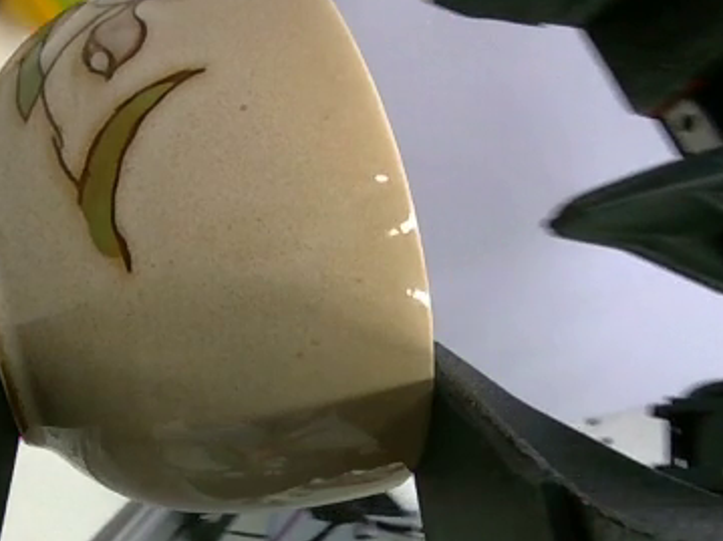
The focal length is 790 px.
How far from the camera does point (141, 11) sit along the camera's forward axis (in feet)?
0.387

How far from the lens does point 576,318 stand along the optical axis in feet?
2.831

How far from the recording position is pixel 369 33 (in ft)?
2.667

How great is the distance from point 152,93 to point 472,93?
72.7 cm

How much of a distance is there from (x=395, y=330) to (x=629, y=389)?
818mm

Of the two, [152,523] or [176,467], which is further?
[152,523]

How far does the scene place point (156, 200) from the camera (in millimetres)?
108

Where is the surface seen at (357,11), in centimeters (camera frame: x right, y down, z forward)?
(-0.5, -26.6, 80.9)

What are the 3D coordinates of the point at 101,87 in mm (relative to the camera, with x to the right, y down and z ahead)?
(-38, -27, 111)

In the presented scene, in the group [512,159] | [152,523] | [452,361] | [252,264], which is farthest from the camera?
[512,159]

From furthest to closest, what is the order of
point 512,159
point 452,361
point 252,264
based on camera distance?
1. point 512,159
2. point 452,361
3. point 252,264

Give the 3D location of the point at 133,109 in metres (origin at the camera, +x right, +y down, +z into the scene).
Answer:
(-0.033, -0.023, 0.109)

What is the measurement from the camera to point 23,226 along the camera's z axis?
11.2 centimetres

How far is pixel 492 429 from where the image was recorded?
102mm

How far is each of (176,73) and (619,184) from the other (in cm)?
12.3

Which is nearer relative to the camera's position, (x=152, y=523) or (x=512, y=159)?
(x=152, y=523)

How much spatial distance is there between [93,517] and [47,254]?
0.431 metres

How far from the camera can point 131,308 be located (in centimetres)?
10.9

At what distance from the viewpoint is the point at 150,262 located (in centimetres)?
10.8

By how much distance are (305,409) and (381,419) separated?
0.012 m

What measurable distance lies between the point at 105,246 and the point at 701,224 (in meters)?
0.172

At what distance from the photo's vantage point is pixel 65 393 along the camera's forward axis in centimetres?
11.6

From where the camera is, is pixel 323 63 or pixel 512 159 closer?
pixel 323 63
